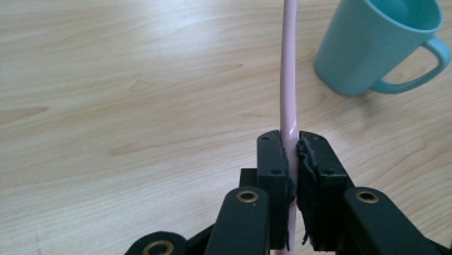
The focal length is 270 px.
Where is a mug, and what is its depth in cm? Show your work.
Position in the image: (379, 29)
Edge pixels: (319, 47), (448, 47)
Apparent span = 448 - 319 = 129 px
Actual span ~ 11.6 cm
Depth = focal length * actual span / apparent span = 270 * 11.6 / 129 = 24.3 cm
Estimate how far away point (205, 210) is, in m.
0.213
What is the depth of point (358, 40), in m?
0.247
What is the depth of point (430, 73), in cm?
25.2
